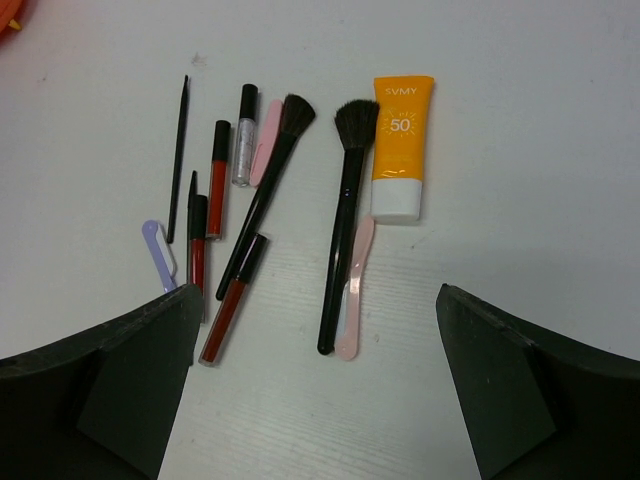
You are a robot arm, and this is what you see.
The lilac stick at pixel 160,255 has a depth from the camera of 12.7 in.
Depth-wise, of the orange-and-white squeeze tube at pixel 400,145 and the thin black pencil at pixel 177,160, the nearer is the orange-and-white squeeze tube.
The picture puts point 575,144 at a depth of 10.3 in.
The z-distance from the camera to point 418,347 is 10.0 in.
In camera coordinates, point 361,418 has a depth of 10.0 in.
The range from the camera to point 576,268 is 9.5 in.
